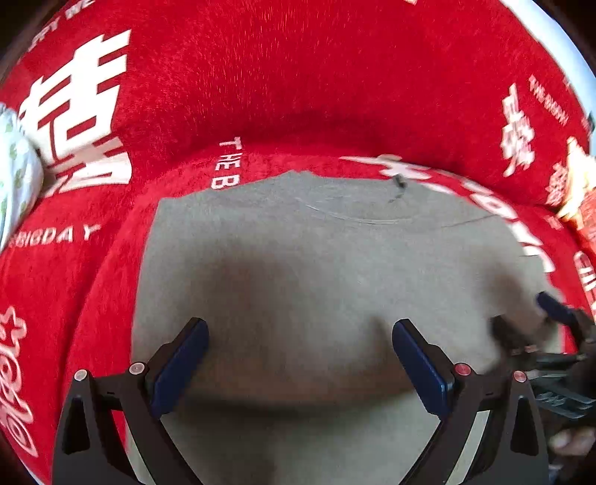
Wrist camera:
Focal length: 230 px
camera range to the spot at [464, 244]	20.1 cm.
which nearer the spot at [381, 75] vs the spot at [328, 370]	The spot at [328, 370].
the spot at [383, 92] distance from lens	23.7 cm.
